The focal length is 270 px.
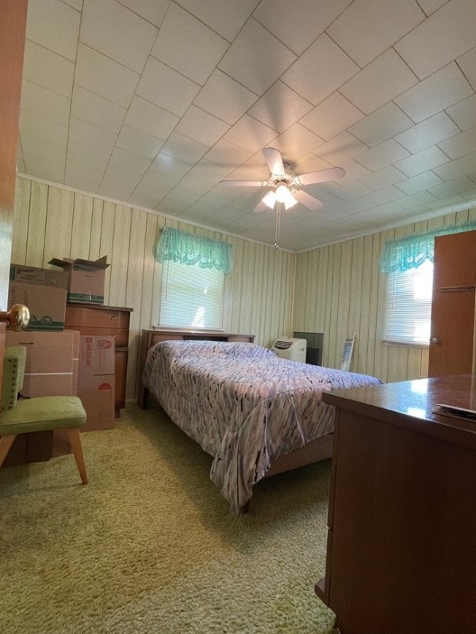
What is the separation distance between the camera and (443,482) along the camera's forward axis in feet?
1.86

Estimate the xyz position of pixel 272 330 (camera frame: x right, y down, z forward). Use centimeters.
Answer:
(58, 23, 451)

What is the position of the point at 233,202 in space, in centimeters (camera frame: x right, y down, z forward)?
(-5, -128, 312)

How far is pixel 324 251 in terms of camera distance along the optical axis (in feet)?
14.1

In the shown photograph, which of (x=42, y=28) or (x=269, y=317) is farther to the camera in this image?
(x=269, y=317)

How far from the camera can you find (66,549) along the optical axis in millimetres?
1119

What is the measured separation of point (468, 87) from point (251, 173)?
1.56 m

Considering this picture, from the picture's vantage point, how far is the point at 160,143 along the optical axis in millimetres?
2218

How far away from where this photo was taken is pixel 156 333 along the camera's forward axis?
3265 mm

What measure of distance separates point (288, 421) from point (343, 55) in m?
1.96

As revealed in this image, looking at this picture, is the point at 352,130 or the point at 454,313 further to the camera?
the point at 454,313

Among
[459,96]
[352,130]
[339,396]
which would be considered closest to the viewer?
[339,396]

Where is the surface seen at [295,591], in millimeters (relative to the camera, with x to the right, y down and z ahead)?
(217, 1036, 983)

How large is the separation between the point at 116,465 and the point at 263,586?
4.00 feet

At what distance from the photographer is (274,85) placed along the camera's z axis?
1.66 m

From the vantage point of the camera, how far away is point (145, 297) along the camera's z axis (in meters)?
3.45

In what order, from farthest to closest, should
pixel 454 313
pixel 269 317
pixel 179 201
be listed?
pixel 269 317 → pixel 179 201 → pixel 454 313

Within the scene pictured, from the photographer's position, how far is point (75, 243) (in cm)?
307

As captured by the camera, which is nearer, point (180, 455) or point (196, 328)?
point (180, 455)

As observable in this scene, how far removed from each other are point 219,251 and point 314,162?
1.83m

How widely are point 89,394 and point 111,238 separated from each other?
1824 millimetres

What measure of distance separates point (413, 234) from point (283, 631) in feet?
12.1

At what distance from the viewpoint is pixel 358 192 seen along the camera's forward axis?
2772mm
